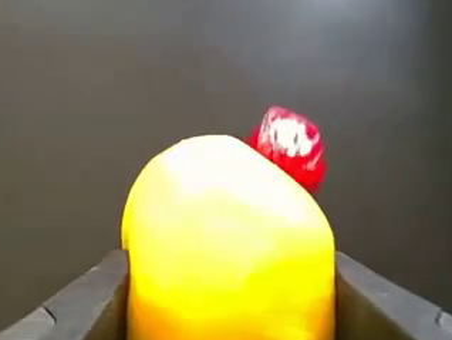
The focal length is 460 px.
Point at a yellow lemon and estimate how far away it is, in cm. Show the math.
Position in the image: (228, 235)
Opposite edges: (130, 289), (333, 289)
Size in the image = 333 - 130 = 203 px
Physical size ≈ 4.0 cm
Distance = focal length * physical size / size in the image = 460 * 4.0 / 203 = 9.1 cm
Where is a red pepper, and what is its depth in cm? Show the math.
Position in the image: (284, 138)
Opposite edges: (262, 119), (325, 168)
Size in the image = sqrt((325 - 262)^2 + (168 - 119)^2) = 80 px
Physical size ≈ 2.6 cm
Distance = focal length * physical size / size in the image = 460 * 2.6 / 80 = 14.9 cm
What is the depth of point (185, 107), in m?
0.174
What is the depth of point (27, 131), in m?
0.159
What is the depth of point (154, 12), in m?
0.188
